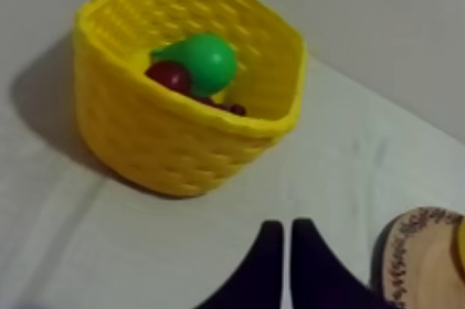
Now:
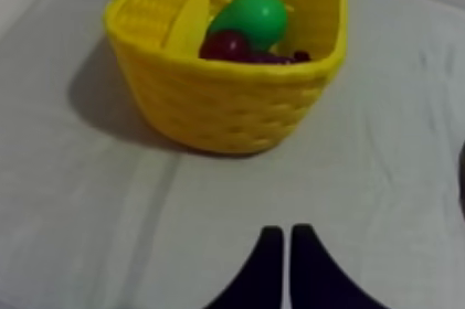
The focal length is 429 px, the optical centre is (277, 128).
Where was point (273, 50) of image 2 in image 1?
[214, 98]
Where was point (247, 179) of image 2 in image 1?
[168, 220]
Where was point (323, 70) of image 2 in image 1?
[274, 130]
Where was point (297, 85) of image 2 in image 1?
[244, 139]
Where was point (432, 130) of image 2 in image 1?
[352, 214]
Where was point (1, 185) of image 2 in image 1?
out of view
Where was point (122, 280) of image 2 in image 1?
[23, 289]
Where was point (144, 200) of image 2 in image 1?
[61, 213]
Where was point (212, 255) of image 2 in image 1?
[120, 286]
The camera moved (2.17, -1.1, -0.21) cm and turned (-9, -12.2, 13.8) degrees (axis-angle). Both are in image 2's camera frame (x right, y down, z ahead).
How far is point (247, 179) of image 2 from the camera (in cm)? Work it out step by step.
Match in image 1: (168, 220)
Lens distortion: too large to triangulate
Depth by eye ≈ 34.6 cm
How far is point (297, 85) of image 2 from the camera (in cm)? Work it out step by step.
Match in image 1: (244, 139)
Lens distortion: small
Corrected for the turn = (244, 139) rotated by (9, 12.2, -13.8) degrees = (331, 68)
Shift in x = 331 - 297 = 34 px
Pixels from centre = 331 - 277 = 54 px
Depth = (focal length × move right - pixels from centre × move ahead) / shift = (429 × 2.17 - 54 × (-0.21)) / 34 = (930.93 - (-11.34)) / 34 = 942.27 / 34 = 27.7 cm
